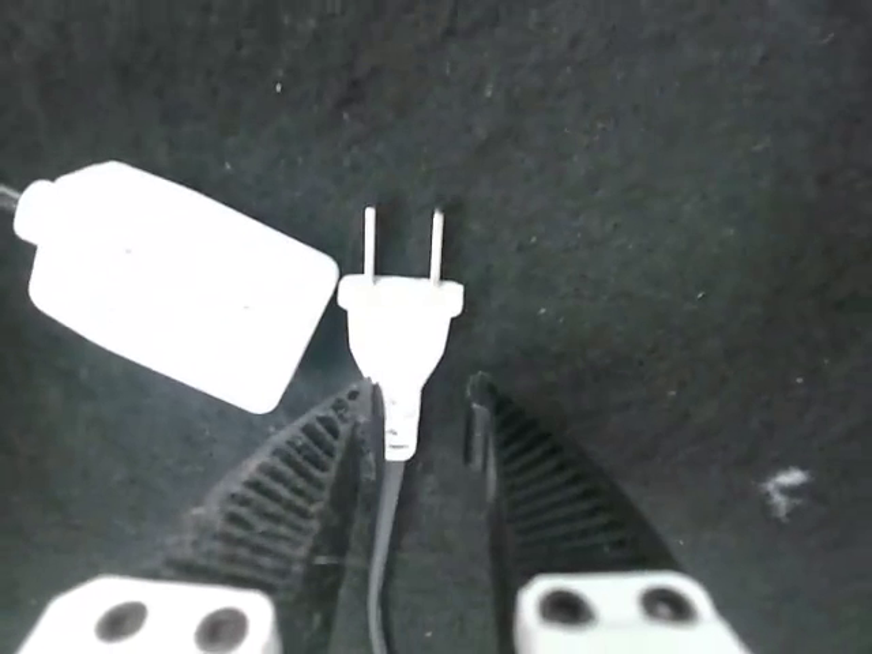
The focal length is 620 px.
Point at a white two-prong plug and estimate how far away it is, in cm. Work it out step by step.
Pixel: (401, 316)
Edges: (349, 333), (447, 333)
Size in pixels = 447 - 349 = 98 px
Actual size ~ 1.8 cm
Distance = focal length * actual size / size in pixels = 620 * 1.8 / 98 = 11.4 cm
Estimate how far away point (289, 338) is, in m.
0.114
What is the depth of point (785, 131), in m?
0.115
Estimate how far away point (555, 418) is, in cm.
13.9
